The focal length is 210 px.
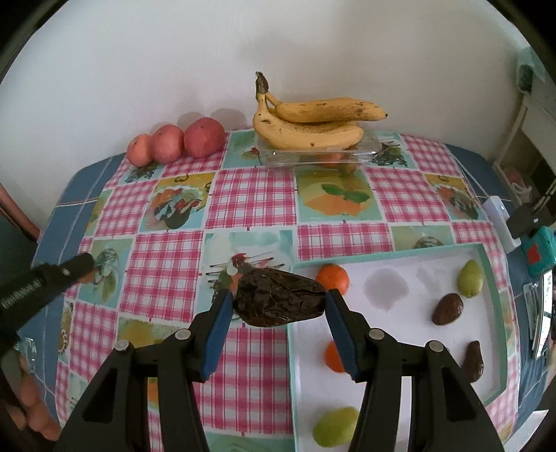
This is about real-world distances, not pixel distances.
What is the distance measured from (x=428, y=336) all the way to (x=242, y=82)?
0.501 metres

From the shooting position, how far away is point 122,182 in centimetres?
36.1

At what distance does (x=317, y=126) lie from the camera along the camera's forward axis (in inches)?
11.73

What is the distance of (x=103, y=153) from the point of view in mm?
424

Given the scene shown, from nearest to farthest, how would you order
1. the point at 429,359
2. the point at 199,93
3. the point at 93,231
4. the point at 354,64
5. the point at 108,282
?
the point at 429,359 < the point at 108,282 < the point at 354,64 < the point at 93,231 < the point at 199,93

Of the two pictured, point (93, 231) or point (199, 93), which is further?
point (199, 93)

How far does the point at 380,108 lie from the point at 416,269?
25.0 cm

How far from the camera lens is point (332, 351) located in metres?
0.173

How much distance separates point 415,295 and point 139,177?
1.678ft

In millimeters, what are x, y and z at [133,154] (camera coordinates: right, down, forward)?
(-298, -175, 345)

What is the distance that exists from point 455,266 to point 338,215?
19.0 centimetres

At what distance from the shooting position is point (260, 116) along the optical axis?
10.39 inches

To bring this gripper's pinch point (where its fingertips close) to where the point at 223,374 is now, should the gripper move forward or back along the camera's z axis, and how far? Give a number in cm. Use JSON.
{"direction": "forward", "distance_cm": 6.0}

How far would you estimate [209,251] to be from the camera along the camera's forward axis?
0.265 meters

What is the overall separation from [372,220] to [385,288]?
9.4 cm

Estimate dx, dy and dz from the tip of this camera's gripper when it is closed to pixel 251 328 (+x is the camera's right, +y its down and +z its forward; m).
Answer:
(-0.028, 0.059, 0.086)

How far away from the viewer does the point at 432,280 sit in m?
0.217

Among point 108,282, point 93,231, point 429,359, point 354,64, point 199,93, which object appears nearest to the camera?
point 429,359

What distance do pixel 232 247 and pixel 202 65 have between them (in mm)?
351

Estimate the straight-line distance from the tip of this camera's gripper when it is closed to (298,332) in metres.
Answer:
0.104

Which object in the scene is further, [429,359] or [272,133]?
[272,133]

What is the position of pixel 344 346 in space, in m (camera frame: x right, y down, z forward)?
(0.026, 0.042, 0.073)

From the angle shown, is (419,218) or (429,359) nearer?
(429,359)

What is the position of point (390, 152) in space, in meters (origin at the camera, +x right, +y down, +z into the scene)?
(0.221, -0.169, 0.349)

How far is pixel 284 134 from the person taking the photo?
266 millimetres

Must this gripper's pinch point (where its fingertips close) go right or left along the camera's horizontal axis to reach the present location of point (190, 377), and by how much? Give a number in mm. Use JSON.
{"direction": "left", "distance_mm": 29}

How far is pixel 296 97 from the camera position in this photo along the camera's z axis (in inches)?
13.75
